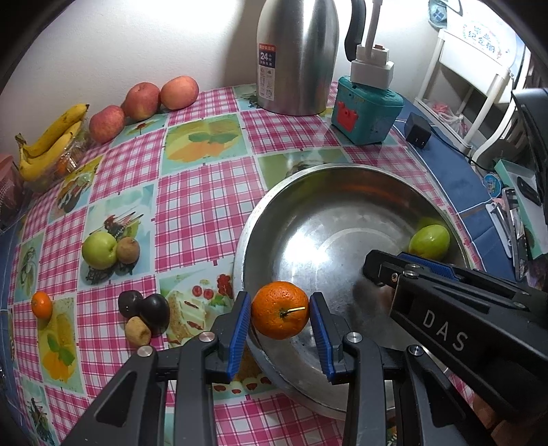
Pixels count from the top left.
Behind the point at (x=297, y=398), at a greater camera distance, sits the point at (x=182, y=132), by 15.6 cm.
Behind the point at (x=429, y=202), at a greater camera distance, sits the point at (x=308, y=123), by 9.7 cm.
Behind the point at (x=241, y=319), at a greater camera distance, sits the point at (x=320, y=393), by 2.4 cm.
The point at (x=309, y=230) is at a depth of 19.9 cm.
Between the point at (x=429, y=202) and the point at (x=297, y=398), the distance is 22.7 cm.
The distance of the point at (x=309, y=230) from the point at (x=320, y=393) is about 14.3 cm.
